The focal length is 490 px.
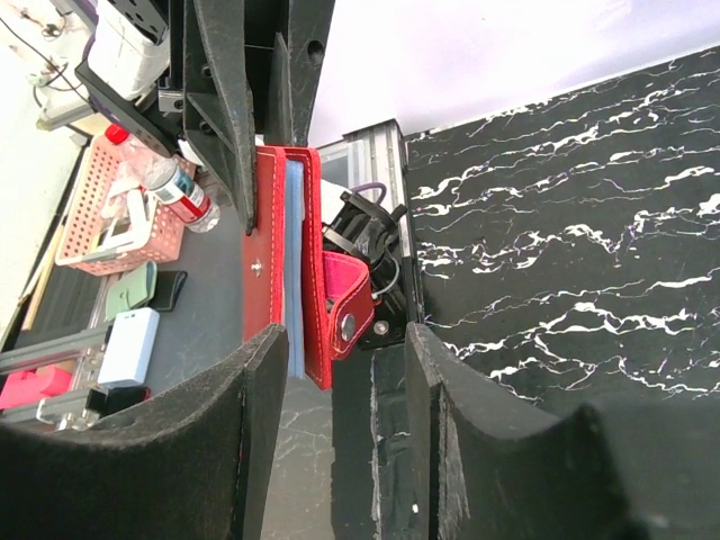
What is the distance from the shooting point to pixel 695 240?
53.2cm

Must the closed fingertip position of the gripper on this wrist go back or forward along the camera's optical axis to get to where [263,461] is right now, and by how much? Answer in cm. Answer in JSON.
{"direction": "back", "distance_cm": 3.6}

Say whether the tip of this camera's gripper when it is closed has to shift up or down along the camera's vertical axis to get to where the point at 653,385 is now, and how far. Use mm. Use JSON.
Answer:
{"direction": "down", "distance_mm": 95}

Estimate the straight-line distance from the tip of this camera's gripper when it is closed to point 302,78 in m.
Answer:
0.125

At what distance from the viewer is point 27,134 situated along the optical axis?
2333 mm

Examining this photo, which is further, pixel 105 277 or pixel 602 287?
pixel 105 277

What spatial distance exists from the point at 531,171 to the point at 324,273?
1.790 feet

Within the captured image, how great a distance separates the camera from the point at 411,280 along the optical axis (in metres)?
0.639

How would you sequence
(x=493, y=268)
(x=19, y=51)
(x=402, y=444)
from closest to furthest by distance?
(x=402, y=444) < (x=493, y=268) < (x=19, y=51)

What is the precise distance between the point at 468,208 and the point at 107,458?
66.1cm

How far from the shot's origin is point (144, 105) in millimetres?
533

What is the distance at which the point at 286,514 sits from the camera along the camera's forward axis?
0.547 meters

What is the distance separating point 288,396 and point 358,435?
0.115 metres

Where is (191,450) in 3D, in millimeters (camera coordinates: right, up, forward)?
(-23, -25, 66)

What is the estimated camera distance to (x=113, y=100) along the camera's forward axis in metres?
0.514

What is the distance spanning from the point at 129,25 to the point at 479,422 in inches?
17.33

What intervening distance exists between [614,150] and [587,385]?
325mm

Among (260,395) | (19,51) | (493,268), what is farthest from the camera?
(19,51)

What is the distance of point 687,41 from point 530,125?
250 mm

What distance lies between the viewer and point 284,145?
0.215 meters

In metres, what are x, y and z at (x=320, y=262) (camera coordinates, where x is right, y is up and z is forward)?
(-0.016, 0.003, 0.196)

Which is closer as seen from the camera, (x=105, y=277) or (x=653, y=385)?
(x=653, y=385)

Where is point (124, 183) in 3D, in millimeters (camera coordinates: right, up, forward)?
(-456, 167, 952)

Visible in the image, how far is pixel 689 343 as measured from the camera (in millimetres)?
480

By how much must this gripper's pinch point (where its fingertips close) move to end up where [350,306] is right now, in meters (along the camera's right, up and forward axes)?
(0.001, 0.004, 0.059)

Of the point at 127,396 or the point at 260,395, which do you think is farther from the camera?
the point at 127,396

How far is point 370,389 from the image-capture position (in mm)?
586
